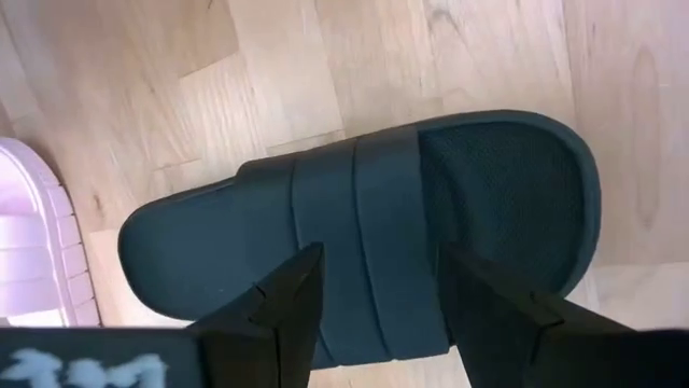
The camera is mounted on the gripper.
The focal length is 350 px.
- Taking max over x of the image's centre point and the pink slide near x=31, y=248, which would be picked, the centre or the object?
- The centre.
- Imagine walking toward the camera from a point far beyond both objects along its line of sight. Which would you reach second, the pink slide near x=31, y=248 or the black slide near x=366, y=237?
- The black slide.
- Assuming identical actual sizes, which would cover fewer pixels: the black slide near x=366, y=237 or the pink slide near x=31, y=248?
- The pink slide.
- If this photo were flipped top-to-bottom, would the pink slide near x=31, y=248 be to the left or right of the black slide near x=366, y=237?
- Left.
